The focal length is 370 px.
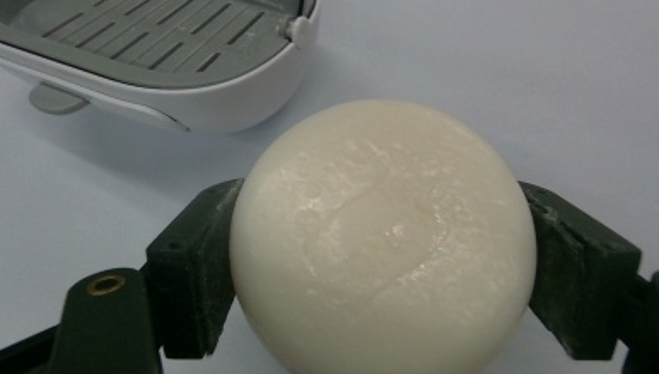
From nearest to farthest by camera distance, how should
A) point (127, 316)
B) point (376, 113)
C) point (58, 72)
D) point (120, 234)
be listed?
point (127, 316), point (376, 113), point (58, 72), point (120, 234)

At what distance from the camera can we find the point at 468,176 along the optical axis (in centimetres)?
7.4

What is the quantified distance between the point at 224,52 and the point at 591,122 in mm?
146

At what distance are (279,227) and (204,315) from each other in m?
0.021

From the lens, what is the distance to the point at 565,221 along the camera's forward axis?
0.239 ft

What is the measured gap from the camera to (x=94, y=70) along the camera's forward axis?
11.7cm

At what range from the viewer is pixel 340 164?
7.5 centimetres

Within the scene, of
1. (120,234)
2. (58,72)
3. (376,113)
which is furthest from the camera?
(120,234)

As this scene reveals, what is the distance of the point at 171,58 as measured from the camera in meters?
0.135

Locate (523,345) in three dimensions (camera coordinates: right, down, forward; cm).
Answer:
(6.3, 5.2, 11.8)

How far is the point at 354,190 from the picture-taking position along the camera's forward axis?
0.073 meters

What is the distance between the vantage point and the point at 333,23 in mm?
184

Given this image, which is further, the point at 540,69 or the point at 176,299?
the point at 540,69

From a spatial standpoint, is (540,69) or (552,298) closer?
(552,298)

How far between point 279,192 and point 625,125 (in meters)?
0.146

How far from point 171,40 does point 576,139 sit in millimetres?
161

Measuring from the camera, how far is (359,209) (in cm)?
7.2

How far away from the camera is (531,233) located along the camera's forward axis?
0.074m

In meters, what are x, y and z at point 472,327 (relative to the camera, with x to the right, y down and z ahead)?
(0.026, 0.025, 0.065)

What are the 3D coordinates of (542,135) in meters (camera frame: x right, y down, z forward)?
(0.085, -0.021, 0.145)

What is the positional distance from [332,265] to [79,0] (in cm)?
16.5

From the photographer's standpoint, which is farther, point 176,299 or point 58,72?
point 58,72

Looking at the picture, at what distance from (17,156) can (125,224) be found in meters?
0.073
